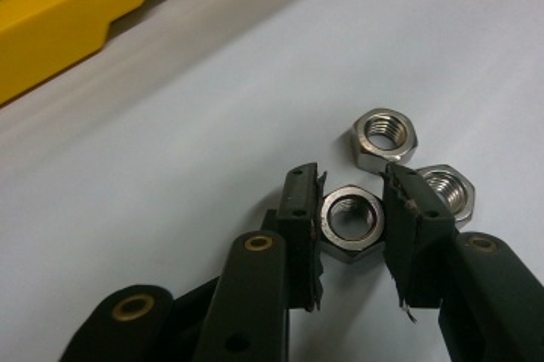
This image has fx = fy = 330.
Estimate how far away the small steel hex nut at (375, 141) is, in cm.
11.9
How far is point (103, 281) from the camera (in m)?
0.100
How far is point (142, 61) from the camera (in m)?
0.138
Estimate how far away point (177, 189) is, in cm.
11.4
